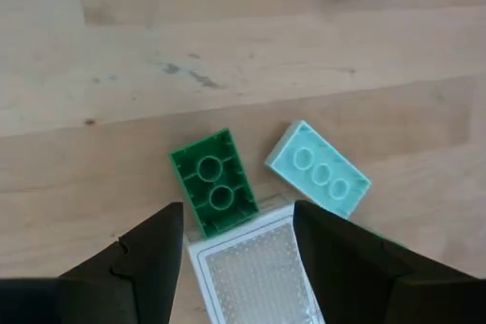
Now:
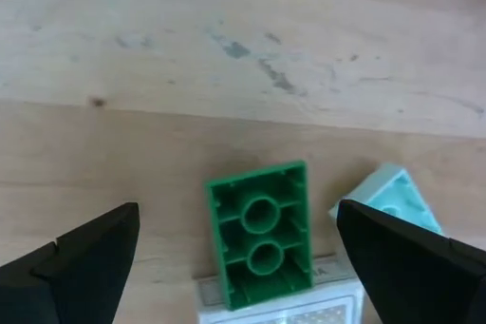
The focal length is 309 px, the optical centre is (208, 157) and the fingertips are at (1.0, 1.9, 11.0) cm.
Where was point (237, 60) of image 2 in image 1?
[173, 75]
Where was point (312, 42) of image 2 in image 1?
[221, 52]
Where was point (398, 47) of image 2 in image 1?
[281, 43]
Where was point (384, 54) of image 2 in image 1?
[273, 49]
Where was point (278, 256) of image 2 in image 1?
[230, 195]
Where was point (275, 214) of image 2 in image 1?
[220, 166]
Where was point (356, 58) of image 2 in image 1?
[254, 56]
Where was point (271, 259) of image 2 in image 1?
[226, 199]
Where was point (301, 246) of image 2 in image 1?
[244, 185]
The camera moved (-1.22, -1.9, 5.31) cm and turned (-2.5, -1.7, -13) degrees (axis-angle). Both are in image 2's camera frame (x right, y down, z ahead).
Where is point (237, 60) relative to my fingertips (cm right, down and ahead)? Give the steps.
In image 1: (173, 75)
Lens distortion: small
Without the rotation = (173, 75) rotated by (2.5, 1.7, 13) degrees = (203, 56)
Parallax in x = 203 − 237 = -34 px
Pixels from centre = 203 − 208 = -5 px
Depth = (focal length × move right − pixels from centre × move ahead) ÷ parallax = (309 × (-1.22) − (-5) × 5.31) ÷ (-34) = (-376.98 − (-26.55)) ÷ (-34) = -350.43 ÷ (-34) = 10.3 cm
Right of the camera = (x − centre x) × depth ÷ focal length = (237 − 208) × 10.3 ÷ 309 = 1.0 cm
Down from the camera = (y − centre y) × depth ÷ focal length = (60 − 157) × 10.3 ÷ 309 = -3.2 cm
Offset = (right, down, depth) − fingertips = (1.0, -3.2, 10.3) − (1.0, 1.9, 11.0) = (0.0, -5.1, -0.7) cm
Would closing now pinch that exact spot? no
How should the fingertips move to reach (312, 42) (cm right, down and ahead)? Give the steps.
In image 1: (221, 52)
Lens distortion: small
Without the rotation = (221, 52) rotated by (2.5, 1.7, 13) degrees = (256, 43)
Parallax in x = 256 − 312 = -56 px
Pixels from centre = 256 − 208 = 48 px
Depth = (focal length × move right − pixels from centre × move ahead) ÷ parallax = (309 × (-1.22) − 48 × 5.31) ÷ (-56) = (-376.98 − 254.88) ÷ (-56) = -631.86 ÷ (-56) = 11.3 cm
Right of the camera = (x − centre x) × depth ÷ focal length = (312 − 208) × 11.3 ÷ 309 = 3.8 cm
Down from the camera = (y − centre y) × depth ÷ focal length = (42 − 157) × 11.3 ÷ 309 = -4.2 cm
Offset = (right, down, depth) − fingertips = (3.8, -4.2, 11.3) − (1.0, 1.9, 11.0) = (2.8, -6.1, 0.3) cm
Would closing now pinch that exact spot? no
